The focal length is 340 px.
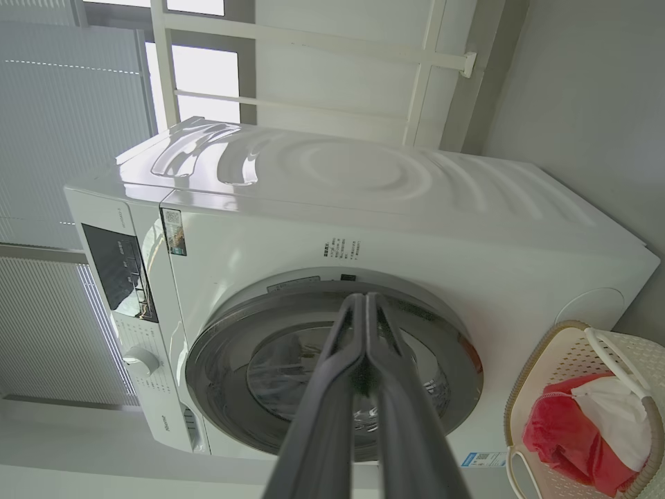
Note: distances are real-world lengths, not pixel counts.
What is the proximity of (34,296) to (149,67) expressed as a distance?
4.662 feet

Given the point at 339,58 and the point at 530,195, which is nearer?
the point at 530,195

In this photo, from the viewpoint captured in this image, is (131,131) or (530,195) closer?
(530,195)

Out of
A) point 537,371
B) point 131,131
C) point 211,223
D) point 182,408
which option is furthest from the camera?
point 131,131

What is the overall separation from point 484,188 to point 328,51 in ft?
2.494

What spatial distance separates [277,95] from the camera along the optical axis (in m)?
1.122

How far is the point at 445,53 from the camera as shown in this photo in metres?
1.039

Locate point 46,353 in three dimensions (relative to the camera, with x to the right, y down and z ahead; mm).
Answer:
(-1706, 618, 2059)

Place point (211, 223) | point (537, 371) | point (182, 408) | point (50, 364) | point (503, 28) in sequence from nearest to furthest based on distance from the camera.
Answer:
point (211, 223)
point (537, 371)
point (182, 408)
point (503, 28)
point (50, 364)

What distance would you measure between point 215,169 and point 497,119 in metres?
0.892

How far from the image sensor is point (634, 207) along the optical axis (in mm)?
496

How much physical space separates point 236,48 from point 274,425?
41.81 inches

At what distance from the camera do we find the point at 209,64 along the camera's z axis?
1.088 meters

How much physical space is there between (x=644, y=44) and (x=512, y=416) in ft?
2.125

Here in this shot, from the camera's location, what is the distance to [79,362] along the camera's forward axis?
82.17 inches

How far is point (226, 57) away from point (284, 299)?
38.43 inches

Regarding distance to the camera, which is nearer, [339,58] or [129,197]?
[129,197]

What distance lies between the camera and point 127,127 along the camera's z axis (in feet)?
4.538

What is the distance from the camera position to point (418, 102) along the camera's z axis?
1.068 m

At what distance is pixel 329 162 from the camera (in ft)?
1.943

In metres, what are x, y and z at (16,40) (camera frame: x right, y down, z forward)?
(-1.134, -0.750, 1.202)

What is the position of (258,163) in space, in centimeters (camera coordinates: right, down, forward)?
(-12.1, -13.9, 55.3)

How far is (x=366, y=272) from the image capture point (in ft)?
1.449
